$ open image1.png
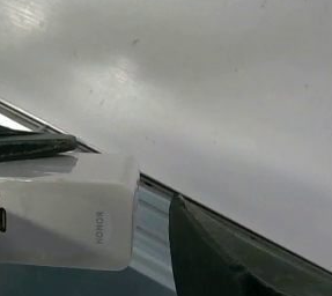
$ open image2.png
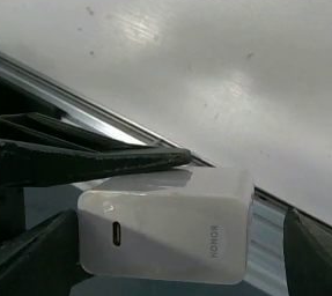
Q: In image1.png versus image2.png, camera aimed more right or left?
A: Right.
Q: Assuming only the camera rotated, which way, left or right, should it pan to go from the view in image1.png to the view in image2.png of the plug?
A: Left.
